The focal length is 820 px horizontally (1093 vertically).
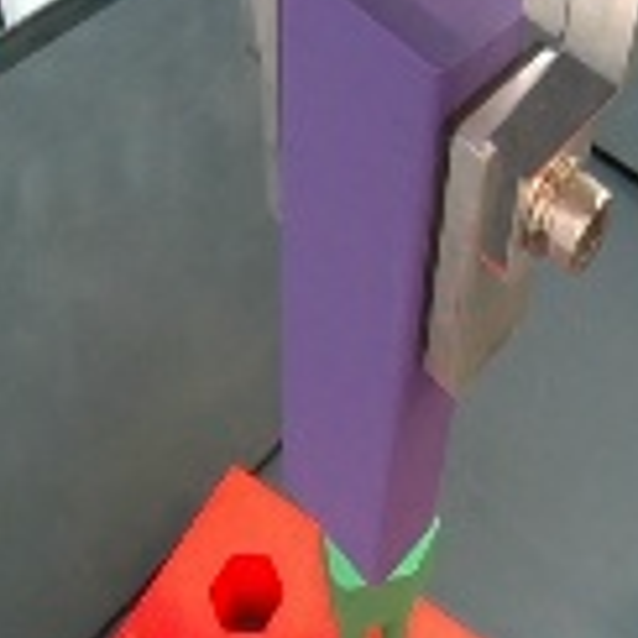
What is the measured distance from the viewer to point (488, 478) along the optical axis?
19.06 inches

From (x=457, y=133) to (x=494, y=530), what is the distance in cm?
37.6

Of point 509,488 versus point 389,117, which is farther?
point 509,488

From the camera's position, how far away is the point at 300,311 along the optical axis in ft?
0.543

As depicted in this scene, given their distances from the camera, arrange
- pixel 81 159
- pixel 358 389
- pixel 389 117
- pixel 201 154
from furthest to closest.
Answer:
pixel 201 154
pixel 81 159
pixel 358 389
pixel 389 117

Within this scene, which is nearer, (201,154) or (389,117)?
(389,117)

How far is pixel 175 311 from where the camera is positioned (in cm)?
46.1

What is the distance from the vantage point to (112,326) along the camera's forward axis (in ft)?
1.447

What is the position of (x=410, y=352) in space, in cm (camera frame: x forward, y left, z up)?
(14.6, -1.6, -0.5)

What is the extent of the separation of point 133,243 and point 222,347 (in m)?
0.067

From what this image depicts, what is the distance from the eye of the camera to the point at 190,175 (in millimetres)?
471

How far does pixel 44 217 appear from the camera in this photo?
427mm

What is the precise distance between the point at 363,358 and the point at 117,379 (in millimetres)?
310

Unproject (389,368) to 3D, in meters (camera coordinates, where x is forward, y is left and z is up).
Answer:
(0.149, -0.013, -0.007)

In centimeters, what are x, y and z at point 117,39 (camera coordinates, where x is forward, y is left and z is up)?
(45.4, 10.8, 11.2)

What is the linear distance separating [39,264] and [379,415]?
12.21 inches

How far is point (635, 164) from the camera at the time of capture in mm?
618

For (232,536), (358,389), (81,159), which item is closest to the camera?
(358,389)

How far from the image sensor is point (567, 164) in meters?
0.114

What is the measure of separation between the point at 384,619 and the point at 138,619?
0.461 feet

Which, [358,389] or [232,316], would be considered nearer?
[358,389]

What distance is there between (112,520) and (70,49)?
187 millimetres

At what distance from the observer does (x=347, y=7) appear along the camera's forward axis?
0.120 metres
